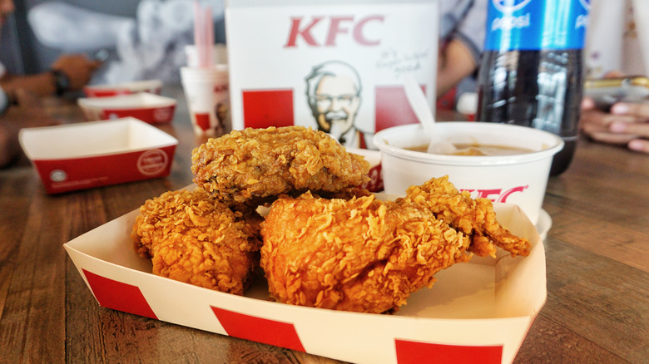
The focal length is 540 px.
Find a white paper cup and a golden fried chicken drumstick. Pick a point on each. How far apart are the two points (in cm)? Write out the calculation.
White paper cup: at (473, 168), depth ≈ 32.4 cm
Golden fried chicken drumstick: at (364, 251), depth ≈ 25.1 cm
Offset across the image ≈ 8.1 cm
Depth offset = 32.4 - 25.1 = 7.3 cm
Straight-line distance = √(offset across the image² + depth offset²) = √(8.1² + 7.3²) = 10.9 cm
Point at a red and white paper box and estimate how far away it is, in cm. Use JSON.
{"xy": [97, 153], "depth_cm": 52.2}
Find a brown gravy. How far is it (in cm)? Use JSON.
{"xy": [480, 149], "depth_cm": 38.2}
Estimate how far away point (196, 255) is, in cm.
27.0
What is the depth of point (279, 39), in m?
0.499
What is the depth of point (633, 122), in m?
0.624
